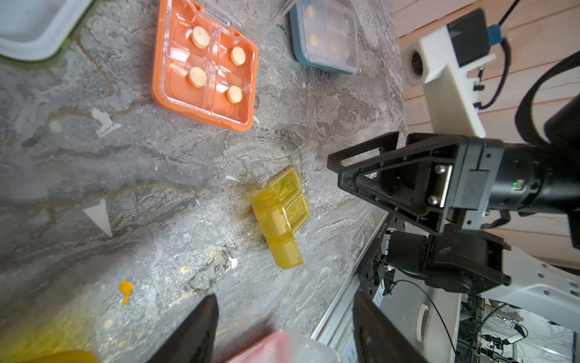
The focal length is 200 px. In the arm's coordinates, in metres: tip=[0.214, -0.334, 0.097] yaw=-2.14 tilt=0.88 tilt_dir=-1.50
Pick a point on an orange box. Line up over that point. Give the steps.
Orange box: pixel (204, 105)
Spot straight below the gripper: (210, 257)
Error right in the picture ~ -0.011 m
Error up in the picture ~ 0.101 m
Picture right, in the arm's axes = (cos(yaw), sin(yaw)) = (cos(-2.14), sin(-2.14)) = (-0.539, -0.842)
Picture up, in the arm's axes = (-sin(yaw), cos(yaw)) = (0.842, -0.539)
Move = error right * picture right + error up * picture up = -0.011 * (-0.539, -0.842) + 0.101 * (0.842, -0.539) = (0.091, -0.045) m
Target = tip + move = (0.214, -0.334) + (0.091, -0.045) = (0.305, -0.379) m
Distance to move = sqrt(0.091**2 + (-0.045)**2) = 0.102 m
Lined up before the move (within 0.02 m)? 0.102 >= 0.02, so no
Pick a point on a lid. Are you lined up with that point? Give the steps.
Lid: pixel (51, 18)
Spot straight below the gripper: (210, 257)
Error right in the picture ~ -0.077 m
Error up in the picture ~ 0.119 m
Picture right, in the arm's axes = (cos(yaw), sin(yaw)) = (cos(-2.14), sin(-2.14)) = (-0.539, -0.842)
Picture up, in the arm's axes = (-sin(yaw), cos(yaw)) = (0.842, -0.539)
Move = error right * picture right + error up * picture up = -0.077 * (-0.539, -0.842) + 0.119 * (0.842, -0.539) = (0.142, 0.001) m
Target = tip + move = (0.214, -0.334) + (0.142, 0.001) = (0.356, -0.333) m
Distance to move = sqrt(0.142**2 + 0.001**2) = 0.142 m
Lined up (within 0.02 m)? 0.142 >= 0.02, so no
